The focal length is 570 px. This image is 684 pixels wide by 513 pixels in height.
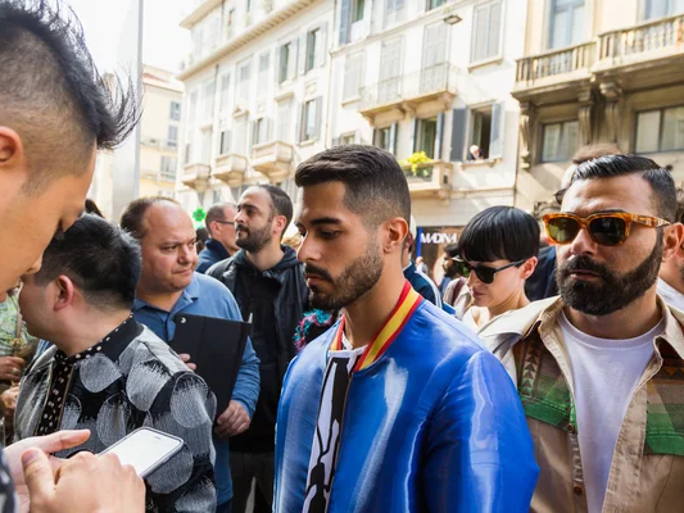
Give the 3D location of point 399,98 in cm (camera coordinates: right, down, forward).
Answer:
(196, -538, 1933)

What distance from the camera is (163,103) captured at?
48.0 meters

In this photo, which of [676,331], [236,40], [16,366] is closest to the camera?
[676,331]

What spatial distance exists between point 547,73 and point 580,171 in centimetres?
1512

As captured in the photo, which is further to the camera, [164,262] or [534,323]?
[164,262]

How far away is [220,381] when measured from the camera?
286 cm

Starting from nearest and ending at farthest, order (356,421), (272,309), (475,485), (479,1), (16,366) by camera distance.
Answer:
1. (475,485)
2. (356,421)
3. (16,366)
4. (272,309)
5. (479,1)

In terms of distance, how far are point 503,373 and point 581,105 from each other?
50.8 ft

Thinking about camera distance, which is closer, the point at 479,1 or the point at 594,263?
the point at 594,263

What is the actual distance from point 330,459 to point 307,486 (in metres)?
0.13

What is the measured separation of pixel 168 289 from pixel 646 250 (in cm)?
227

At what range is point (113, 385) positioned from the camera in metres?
1.88

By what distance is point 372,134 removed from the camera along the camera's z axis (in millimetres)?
20845

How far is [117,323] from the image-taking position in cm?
203

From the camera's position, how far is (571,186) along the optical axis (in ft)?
7.14

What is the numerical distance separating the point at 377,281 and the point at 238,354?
50.4 inches

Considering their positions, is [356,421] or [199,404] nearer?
[356,421]

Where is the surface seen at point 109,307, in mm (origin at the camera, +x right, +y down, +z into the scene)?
(-821, 179, 2030)

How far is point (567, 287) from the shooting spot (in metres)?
2.01

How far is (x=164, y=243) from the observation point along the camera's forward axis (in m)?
3.05

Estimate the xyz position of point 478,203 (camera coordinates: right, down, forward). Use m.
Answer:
(4.16, -1.63, 17.36)

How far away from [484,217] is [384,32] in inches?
747

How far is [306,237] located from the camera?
1.98 meters
